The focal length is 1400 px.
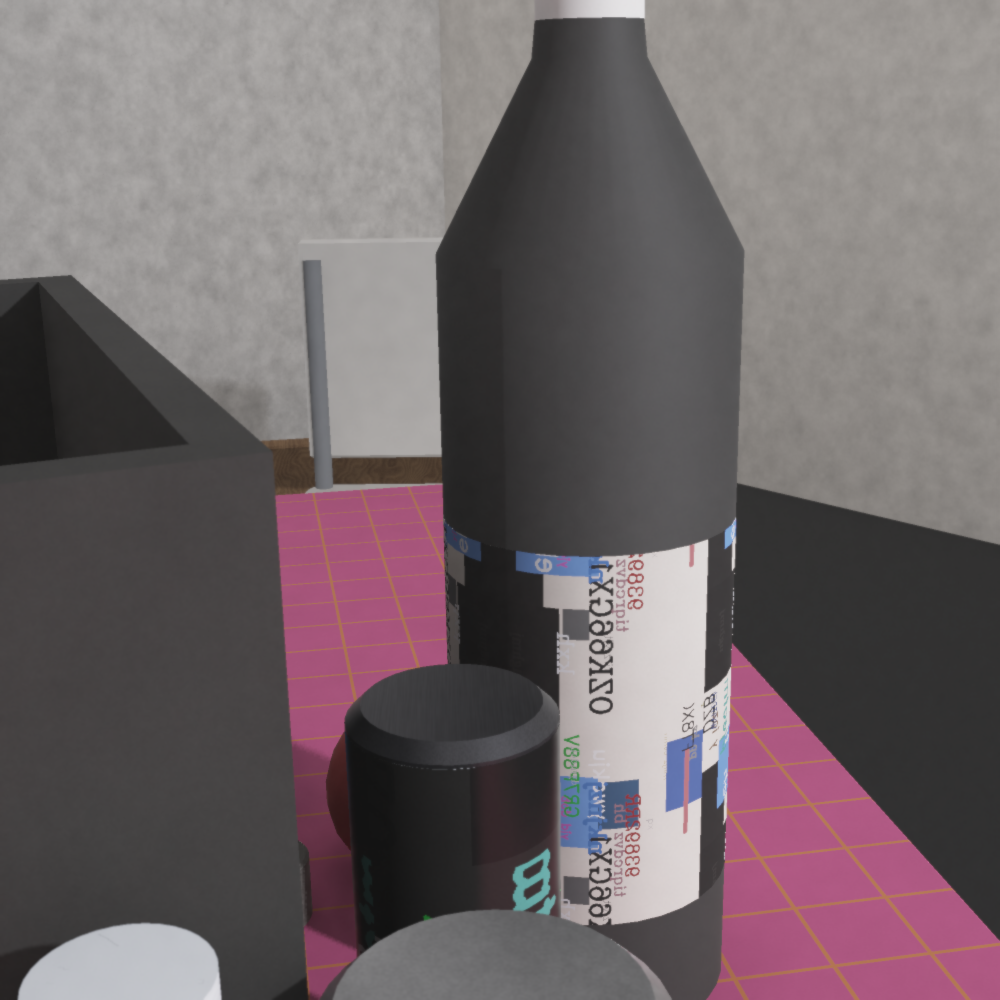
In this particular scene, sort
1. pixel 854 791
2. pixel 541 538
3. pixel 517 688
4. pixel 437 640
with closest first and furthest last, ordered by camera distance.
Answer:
pixel 517 688 < pixel 541 538 < pixel 854 791 < pixel 437 640

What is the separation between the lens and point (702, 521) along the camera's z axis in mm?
391

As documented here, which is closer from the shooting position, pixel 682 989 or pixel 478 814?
pixel 478 814

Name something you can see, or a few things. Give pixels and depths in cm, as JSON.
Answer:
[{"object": "bottle", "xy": [602, 470], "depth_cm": 37.5}]

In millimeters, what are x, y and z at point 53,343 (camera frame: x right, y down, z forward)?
(-138, -48, 434)

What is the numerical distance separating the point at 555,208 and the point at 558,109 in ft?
0.092

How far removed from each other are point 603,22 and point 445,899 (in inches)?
8.94

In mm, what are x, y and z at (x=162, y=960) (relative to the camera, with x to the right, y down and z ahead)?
(-53, 73, 222)

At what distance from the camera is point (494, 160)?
0.381 m

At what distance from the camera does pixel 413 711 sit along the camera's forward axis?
339mm

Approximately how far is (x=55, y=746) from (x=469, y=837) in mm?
118

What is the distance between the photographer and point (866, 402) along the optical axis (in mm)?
3522

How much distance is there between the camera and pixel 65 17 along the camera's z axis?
139.40 inches

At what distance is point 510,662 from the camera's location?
1.308 feet

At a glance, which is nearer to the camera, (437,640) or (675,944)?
(675,944)

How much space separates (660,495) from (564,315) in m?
0.056

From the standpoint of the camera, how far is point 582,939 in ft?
0.881

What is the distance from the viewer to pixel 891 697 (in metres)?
2.530
